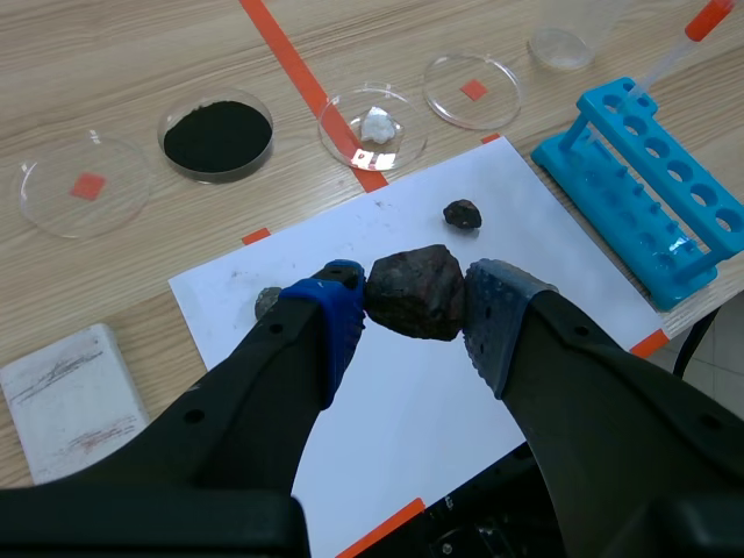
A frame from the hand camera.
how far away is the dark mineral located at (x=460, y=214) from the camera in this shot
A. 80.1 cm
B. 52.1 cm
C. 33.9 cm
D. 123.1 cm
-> C
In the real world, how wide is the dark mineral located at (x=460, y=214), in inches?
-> 1.0 in
